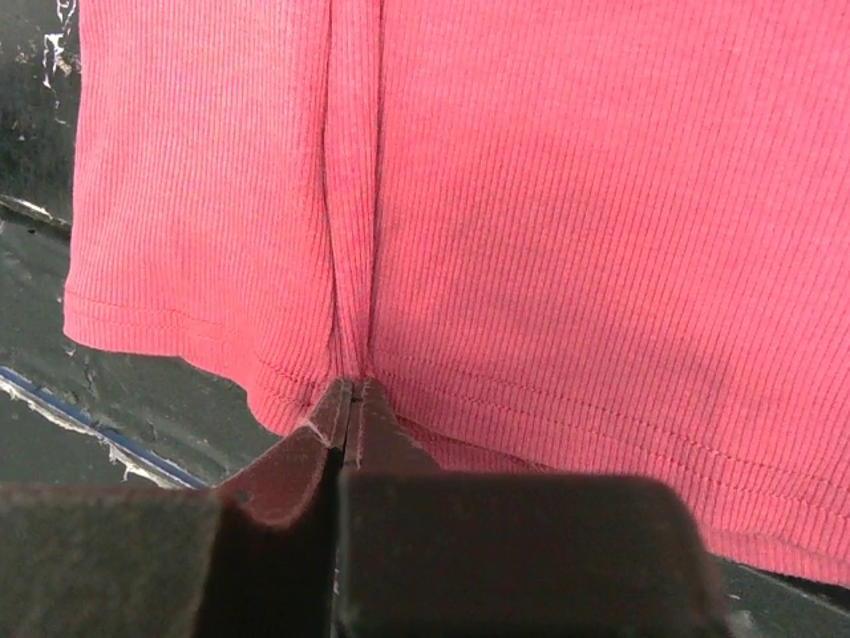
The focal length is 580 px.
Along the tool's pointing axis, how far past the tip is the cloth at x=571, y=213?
1.5 centimetres
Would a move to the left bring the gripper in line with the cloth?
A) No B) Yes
A) No
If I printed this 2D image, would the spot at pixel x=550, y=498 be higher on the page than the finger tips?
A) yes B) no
B) no
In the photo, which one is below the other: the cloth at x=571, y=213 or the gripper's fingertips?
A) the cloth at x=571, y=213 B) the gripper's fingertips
B) the gripper's fingertips
